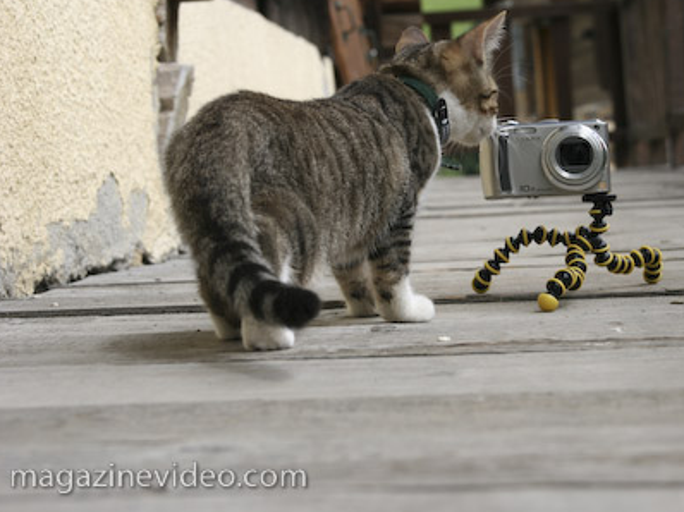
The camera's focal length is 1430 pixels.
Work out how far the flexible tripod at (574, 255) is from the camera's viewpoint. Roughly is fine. around 117 cm
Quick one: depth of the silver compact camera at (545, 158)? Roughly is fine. around 115 cm
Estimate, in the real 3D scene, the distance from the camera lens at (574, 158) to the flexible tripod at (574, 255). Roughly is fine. around 8 cm
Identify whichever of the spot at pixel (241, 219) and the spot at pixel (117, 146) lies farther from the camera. the spot at pixel (117, 146)
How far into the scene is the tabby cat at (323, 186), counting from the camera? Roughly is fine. around 104 cm
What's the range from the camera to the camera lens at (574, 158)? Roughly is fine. around 116 cm
